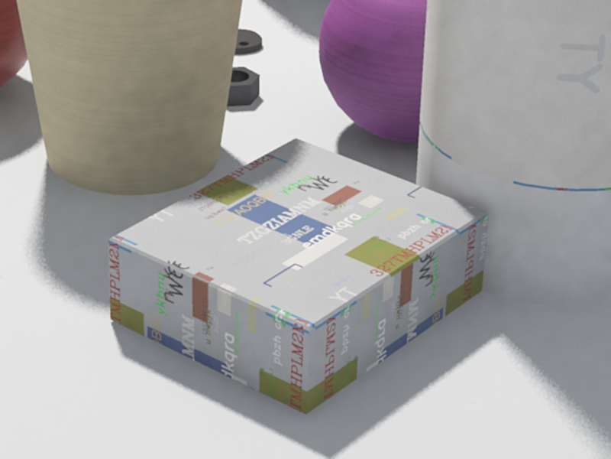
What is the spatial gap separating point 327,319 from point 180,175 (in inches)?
5.34

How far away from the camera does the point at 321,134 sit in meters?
0.684

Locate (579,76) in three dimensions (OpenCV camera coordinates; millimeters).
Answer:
(79, -44, 549)

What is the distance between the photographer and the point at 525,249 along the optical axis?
0.580 m

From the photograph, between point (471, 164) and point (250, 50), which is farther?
point (250, 50)

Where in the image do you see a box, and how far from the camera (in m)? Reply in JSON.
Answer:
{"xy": [297, 271], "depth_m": 0.544}

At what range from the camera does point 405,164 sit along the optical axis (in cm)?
66.5

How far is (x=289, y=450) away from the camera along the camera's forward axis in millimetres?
518

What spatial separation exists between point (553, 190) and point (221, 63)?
0.127m

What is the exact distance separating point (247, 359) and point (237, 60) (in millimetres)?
223

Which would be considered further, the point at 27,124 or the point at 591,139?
the point at 27,124

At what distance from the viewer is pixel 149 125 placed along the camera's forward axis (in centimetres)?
62.5

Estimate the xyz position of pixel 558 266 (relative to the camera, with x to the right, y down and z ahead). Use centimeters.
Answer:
(7.7, 1.1, 58.0)

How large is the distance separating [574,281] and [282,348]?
106 millimetres

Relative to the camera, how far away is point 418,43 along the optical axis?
25.10 inches

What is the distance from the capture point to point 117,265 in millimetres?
560

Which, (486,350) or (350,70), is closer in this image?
(486,350)

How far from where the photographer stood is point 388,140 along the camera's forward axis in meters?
0.682
